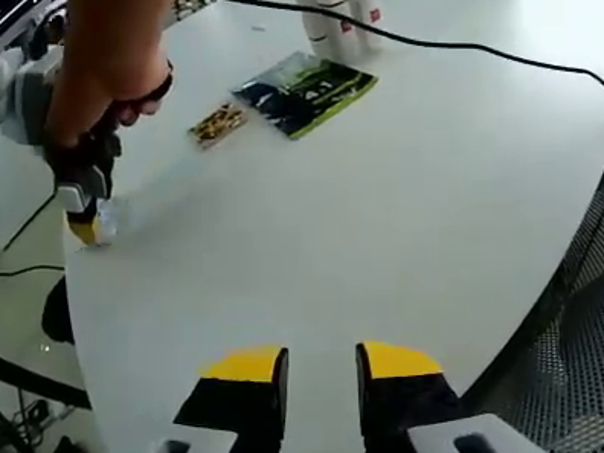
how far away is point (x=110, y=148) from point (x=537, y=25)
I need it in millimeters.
578 millimeters
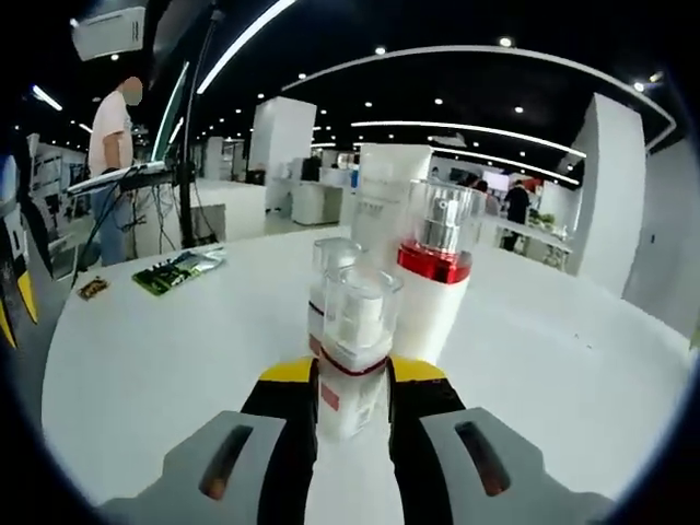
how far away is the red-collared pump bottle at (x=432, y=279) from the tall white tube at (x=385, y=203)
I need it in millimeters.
58 millimeters
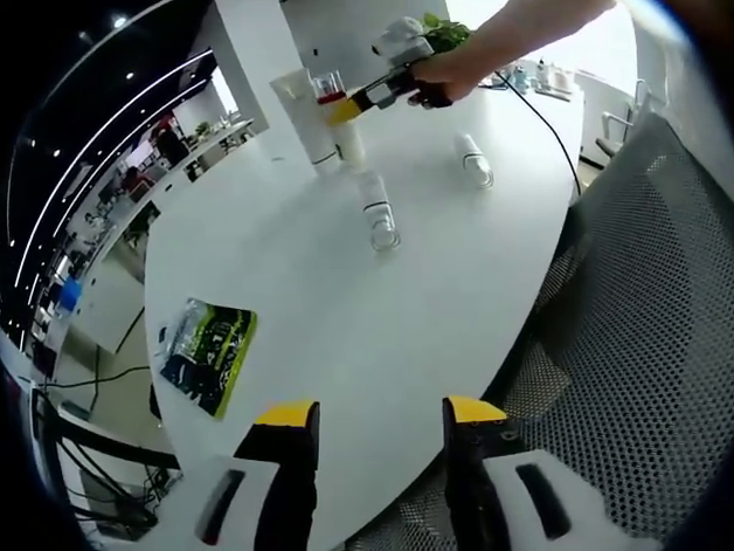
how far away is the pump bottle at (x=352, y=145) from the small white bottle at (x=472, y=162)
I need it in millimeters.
185 millimeters
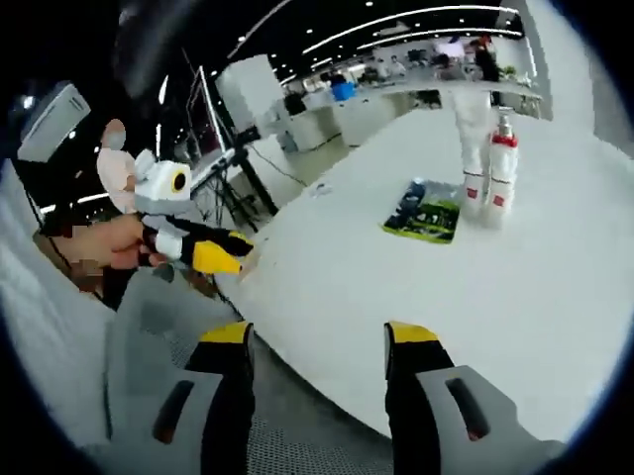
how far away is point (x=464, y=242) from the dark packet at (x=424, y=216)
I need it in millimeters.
84 millimeters
